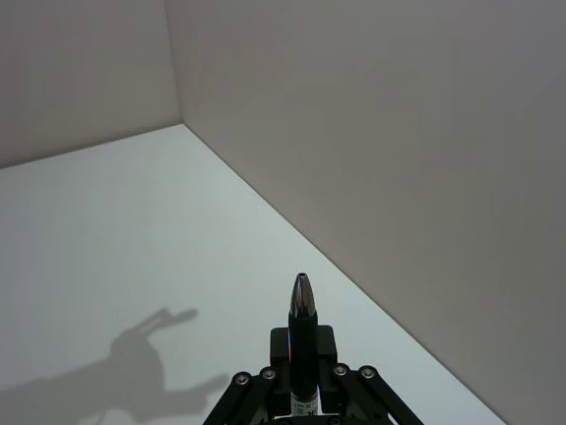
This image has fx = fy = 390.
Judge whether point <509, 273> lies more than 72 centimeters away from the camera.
No
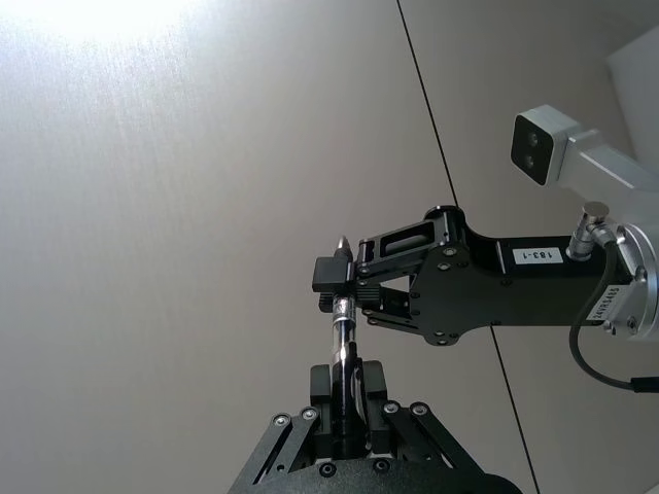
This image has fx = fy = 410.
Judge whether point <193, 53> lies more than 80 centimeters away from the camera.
No
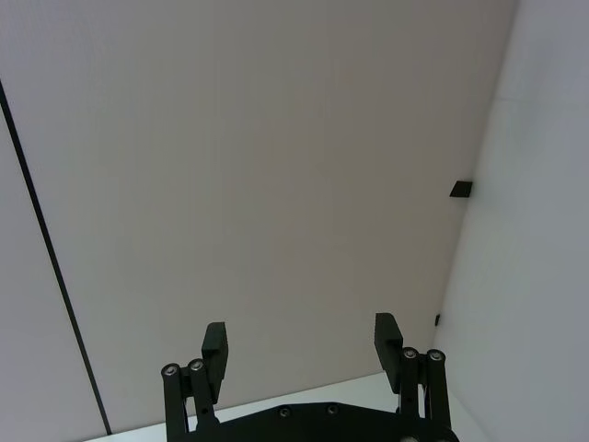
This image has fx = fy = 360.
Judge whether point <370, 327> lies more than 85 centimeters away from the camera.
No
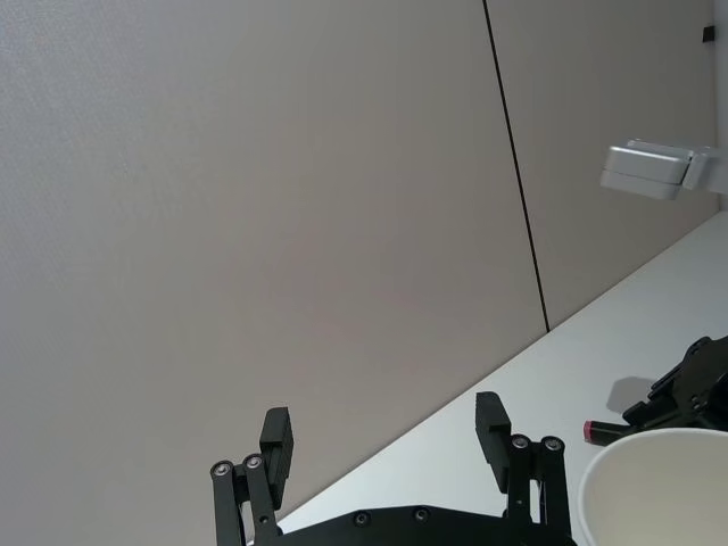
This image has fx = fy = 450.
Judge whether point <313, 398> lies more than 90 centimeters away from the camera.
No
